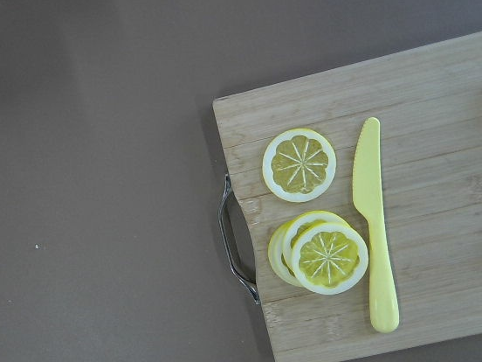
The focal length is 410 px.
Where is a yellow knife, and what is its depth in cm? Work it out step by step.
Position in the image: (366, 176)
Edges: (362, 127), (383, 332)
Apparent size = √((383 - 362)² + (332 - 127)²) = 206 px
True size ≈ 16.6 cm
Depth = focal length × true size / apparent size = 410 × 16.6 / 206 = 33.0 cm
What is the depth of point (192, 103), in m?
0.34
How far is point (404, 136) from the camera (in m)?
0.32
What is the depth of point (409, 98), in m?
0.32
